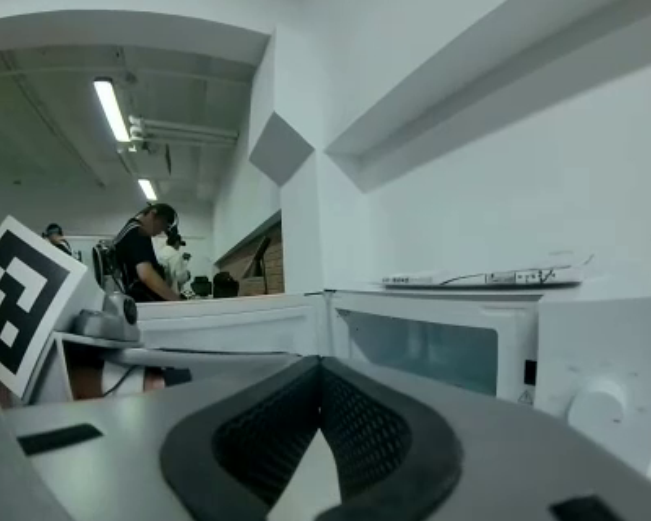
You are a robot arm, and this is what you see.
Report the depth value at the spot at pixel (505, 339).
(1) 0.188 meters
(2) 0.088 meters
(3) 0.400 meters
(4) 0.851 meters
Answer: 1
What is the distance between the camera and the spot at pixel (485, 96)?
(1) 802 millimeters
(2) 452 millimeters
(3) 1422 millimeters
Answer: 2
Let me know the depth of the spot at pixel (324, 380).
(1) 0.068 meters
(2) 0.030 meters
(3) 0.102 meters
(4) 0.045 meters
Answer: 3
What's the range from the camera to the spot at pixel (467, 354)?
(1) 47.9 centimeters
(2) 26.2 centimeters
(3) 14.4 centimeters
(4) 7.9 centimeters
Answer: 1
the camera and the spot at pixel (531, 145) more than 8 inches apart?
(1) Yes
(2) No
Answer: 1
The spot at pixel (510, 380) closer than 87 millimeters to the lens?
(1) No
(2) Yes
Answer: 1
